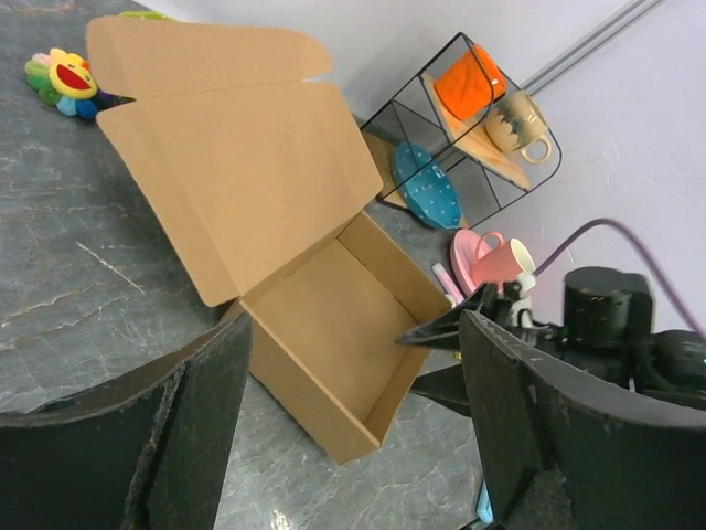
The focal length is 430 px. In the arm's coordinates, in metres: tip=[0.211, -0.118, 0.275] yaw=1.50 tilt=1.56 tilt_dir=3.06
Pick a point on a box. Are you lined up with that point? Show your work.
Box: at (246, 155)
Where the gripper would land if lowered vertically: (101, 467)
Gap right in the picture ≈ 0.004 m
Gap up in the picture ≈ 0.246 m
Picture right, in the arm's axes = (cos(yaw), sin(yaw)) = (cos(1.50), sin(1.50)) = (0.071, 0.997)
Picture up, in the arm's axes = (-sin(yaw), cos(yaw)) = (-0.997, 0.071)
Move = gap right · picture right + gap up · picture up = 0.004 · (0.071, 0.997) + 0.246 · (-0.997, 0.071) = (-0.245, 0.021) m
Goal = tip + move = (0.211, -0.118) + (-0.245, 0.021) = (-0.034, -0.097) m
Distance to move = √((-0.245)² + 0.021²) = 0.246 m
Lined up (within 0.02 m)? 0.246 ≥ 0.02, so no
